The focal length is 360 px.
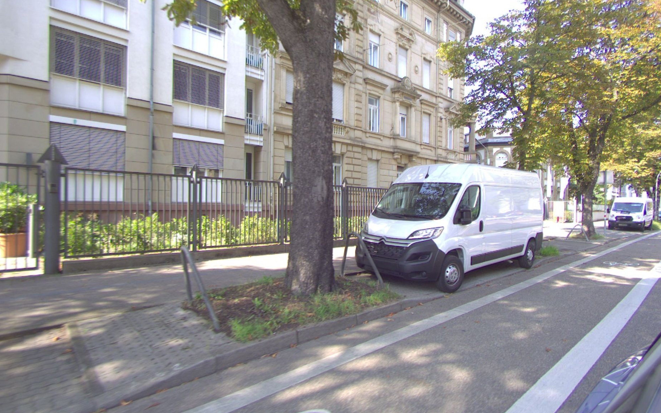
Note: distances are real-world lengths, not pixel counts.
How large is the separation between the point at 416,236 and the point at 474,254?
147 cm

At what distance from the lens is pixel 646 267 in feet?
29.6

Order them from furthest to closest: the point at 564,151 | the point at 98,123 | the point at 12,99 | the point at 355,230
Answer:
the point at 564,151 → the point at 98,123 → the point at 12,99 → the point at 355,230

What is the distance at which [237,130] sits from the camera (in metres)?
15.5

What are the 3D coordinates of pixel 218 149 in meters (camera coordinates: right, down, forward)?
(-4.75, -2.33, 15.04)

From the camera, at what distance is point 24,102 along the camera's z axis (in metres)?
10.7

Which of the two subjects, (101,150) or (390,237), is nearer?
(390,237)

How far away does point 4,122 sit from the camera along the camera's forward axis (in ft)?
34.4

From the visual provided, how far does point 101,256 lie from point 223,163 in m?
7.66

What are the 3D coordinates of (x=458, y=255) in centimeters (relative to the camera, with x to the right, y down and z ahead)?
(238, 87, 663)

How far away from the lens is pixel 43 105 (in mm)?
11022

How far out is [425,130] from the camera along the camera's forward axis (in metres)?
26.0

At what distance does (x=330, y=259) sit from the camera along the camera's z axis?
8.97 m

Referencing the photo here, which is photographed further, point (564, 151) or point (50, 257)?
point (564, 151)

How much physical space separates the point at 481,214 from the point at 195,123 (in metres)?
11.8

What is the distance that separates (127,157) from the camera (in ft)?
41.5

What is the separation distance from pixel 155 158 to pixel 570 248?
1588cm

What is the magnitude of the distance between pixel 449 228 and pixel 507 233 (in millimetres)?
2498

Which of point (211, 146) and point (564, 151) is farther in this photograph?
point (564, 151)

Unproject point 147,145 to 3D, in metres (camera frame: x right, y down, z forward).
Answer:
(-6.77, -2.19, 13.09)

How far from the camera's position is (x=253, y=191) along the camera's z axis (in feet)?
31.4

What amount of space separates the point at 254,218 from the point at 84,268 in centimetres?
412

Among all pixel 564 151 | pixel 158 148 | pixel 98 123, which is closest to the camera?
pixel 98 123
